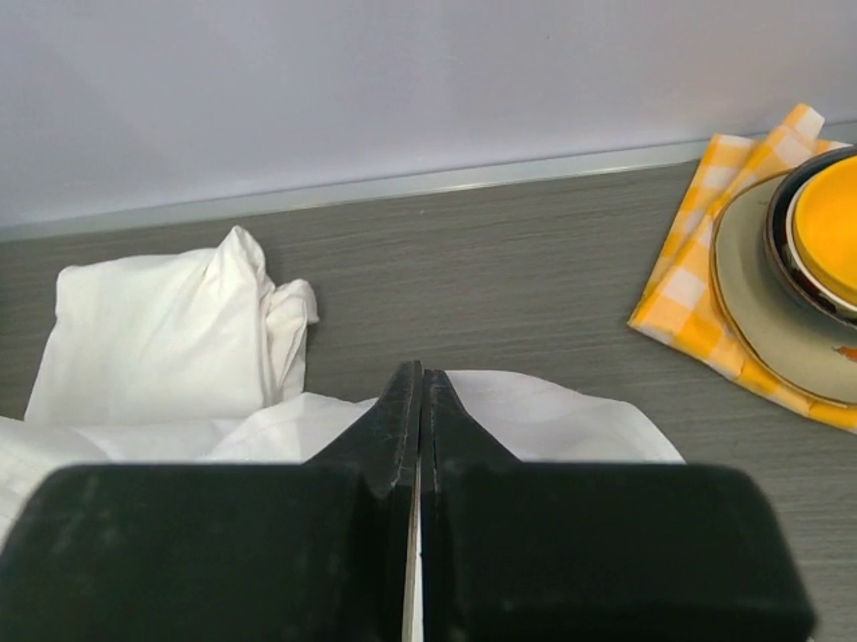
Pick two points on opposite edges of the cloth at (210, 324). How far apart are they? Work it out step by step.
Actual span ≈ 23.8 cm
Opposite edges: (51, 334), (316, 318)
Apparent span = √((316 − 51)² + (334 − 318)²) = 265 px
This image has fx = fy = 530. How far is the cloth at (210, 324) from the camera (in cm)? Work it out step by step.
Depth = focal length × actual span / apparent span = 530 × 23.8 / 265 = 47.6 cm
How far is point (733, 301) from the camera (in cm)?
37.5
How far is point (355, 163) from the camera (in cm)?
50.9
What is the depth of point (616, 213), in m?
0.455
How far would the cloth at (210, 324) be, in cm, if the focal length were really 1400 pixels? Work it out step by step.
Depth = focal length × actual span / apparent span = 1400 × 23.8 / 265 = 125.7 cm
